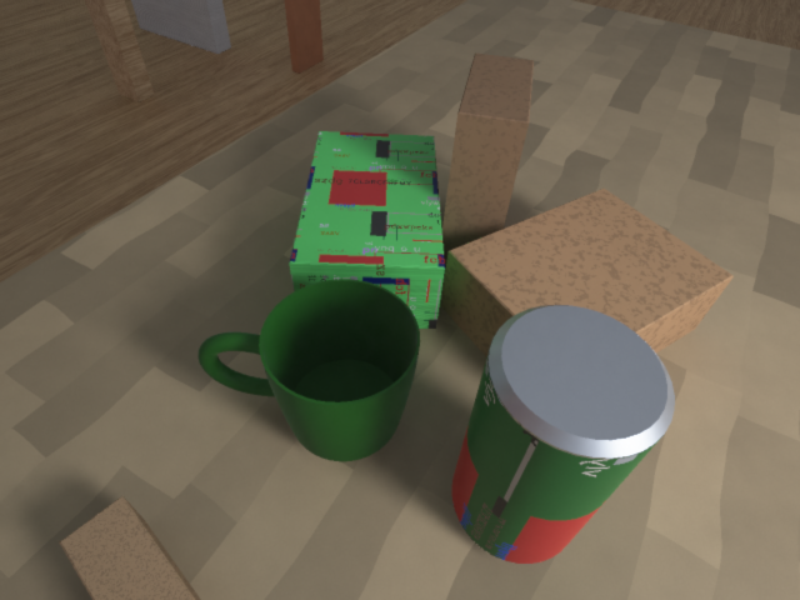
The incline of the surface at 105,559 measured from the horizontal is 0 degrees.
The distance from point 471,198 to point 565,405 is 202 mm.
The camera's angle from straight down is 43 degrees.
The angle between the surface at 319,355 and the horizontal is 82 degrees.
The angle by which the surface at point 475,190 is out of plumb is 0 degrees.
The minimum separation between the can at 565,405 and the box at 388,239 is 88 mm.
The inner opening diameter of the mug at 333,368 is 76 mm.
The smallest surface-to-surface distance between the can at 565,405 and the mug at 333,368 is 34 mm.
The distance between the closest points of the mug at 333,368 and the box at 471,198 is 103 mm.
